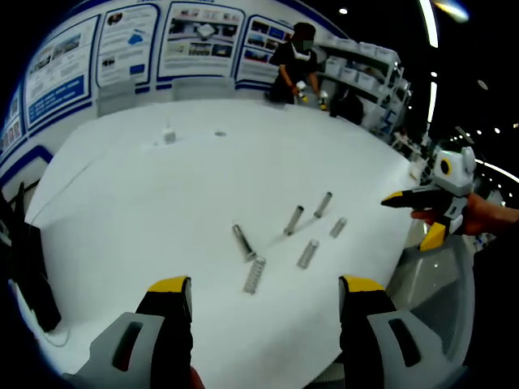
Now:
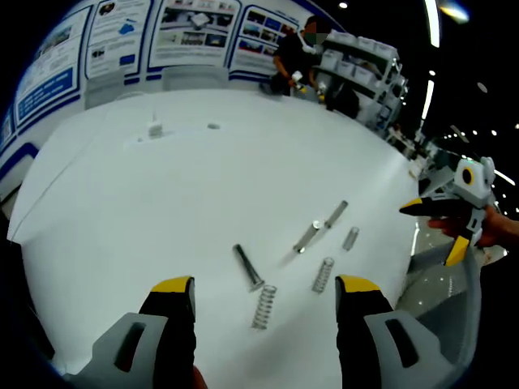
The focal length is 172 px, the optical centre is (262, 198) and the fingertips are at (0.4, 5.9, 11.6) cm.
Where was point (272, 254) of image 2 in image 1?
[265, 233]
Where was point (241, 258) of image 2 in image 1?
[239, 235]
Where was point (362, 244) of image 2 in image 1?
[349, 233]
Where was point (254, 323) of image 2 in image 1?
[245, 288]
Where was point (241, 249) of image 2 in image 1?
[239, 228]
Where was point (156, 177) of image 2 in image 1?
[170, 175]
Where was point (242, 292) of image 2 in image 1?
[238, 263]
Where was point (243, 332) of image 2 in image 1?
[236, 296]
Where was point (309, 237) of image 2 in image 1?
[296, 220]
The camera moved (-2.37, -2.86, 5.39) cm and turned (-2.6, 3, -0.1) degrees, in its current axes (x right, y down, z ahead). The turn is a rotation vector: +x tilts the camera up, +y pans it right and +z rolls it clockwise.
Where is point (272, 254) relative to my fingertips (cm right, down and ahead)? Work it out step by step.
Match in image 1: (265, 233)
Lens distortion: small
Without the rotation = (265, 233) rotated by (2.6, -3, 0.1) degrees = (256, 225)
Shift in y = 225 - 254 = -29 px
Pixels from centre = 225 - 198 = 27 px
Depth = (focal length · move down - pixels from centre · move ahead) / shift = (172 · (-2.86) - 27 · 5.39) / (-29) = (-491.92 - 145.53) / (-29) = -637.45 / (-29) = 22.0 cm
Right of the camera = (x - centre x) · depth / focal length = (272 - 262) · 22.0 / 172 = 1.3 cm
Down from the camera = (y - centre y) · depth / focal length = (254 - 198) · 22.0 / 172 = 7.2 cm
From the fingertips = (right, down, depth) - fingertips = (1.3, 7.2, 22.0) - (0.4, 5.9, 11.6) = (0.9, 1.3, 10.4) cm
Would closing now pinch that exact spot? no
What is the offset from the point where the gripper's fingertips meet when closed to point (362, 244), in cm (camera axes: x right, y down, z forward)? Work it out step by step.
Match in image 1: (349, 233)
Lens distortion: too large to triangulate
Depth ≈ 27.2 cm
Right of the camera ≈ 18.5 cm
Down from the camera ≈ 8.4 cm
From the fingertips = (right, down, depth) - fingertips = (18.5, 8.4, 27.2) - (0.4, 5.9, 11.6) = (18.1, 2.5, 15.6) cm
Would closing now pinch that exact spot? no
